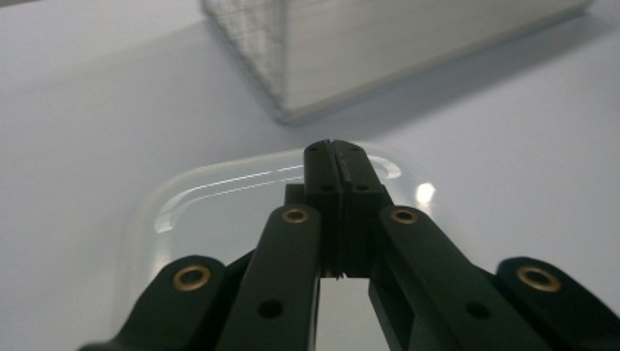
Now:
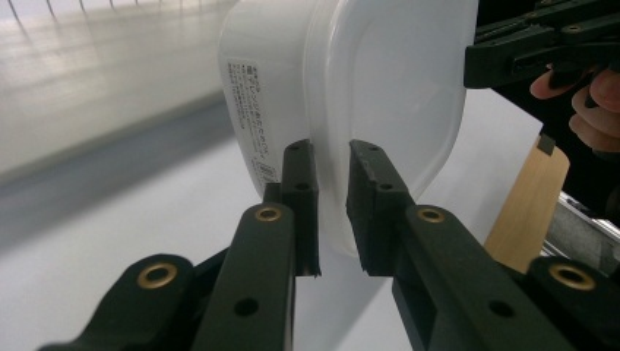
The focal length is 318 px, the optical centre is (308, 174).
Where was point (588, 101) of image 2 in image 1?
out of view
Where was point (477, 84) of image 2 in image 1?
moved
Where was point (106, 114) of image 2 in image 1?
[408, 50]
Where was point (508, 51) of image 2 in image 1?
out of view
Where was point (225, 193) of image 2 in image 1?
[509, 125]
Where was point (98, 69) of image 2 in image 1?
[390, 15]
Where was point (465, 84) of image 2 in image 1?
moved
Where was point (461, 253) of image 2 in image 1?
on the gripper
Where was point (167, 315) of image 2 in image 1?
on the gripper
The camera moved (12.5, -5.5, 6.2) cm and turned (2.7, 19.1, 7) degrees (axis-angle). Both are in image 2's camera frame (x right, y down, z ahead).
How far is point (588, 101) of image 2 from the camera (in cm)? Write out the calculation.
Same point in image 1: out of view, so can't triangulate
Estimated depth ≈ 19.0 cm
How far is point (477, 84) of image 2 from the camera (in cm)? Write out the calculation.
Same point in image 1: it moved, so can't triangulate
Estimated depth ≈ 17.0 cm
